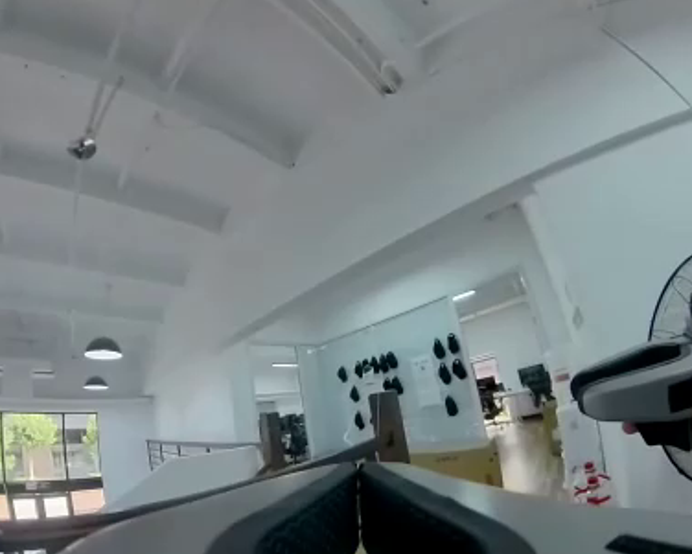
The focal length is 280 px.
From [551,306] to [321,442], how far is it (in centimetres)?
369.2

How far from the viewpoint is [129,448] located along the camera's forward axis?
173.82 inches

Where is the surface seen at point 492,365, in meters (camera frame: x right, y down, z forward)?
(3.499, 2.015, 5.901)

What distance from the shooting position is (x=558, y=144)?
47.09 inches

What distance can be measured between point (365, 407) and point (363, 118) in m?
3.541

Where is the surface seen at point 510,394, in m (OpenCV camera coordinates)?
(3.702, 2.523, 5.259)

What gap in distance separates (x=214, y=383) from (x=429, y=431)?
295.3 cm

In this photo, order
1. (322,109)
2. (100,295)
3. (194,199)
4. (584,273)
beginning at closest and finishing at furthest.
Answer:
(584,273), (322,109), (194,199), (100,295)

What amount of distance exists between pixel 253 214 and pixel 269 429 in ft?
7.356

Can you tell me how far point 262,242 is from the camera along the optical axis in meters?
2.753

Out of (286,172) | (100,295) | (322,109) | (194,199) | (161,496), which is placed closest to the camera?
(161,496)

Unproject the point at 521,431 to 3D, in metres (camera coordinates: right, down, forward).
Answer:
(3.417, 2.867, 4.253)

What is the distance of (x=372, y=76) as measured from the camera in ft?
6.247

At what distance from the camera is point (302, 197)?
246.9 cm

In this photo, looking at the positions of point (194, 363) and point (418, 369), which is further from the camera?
point (194, 363)

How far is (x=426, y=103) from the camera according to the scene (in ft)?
5.973

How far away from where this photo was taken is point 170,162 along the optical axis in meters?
2.621

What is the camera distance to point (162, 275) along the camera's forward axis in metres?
3.949

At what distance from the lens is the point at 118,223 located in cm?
296.3

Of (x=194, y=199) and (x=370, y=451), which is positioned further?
(x=194, y=199)

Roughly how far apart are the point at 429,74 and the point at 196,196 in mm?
2721

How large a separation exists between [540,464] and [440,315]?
2276 mm

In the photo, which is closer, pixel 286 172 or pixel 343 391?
pixel 286 172
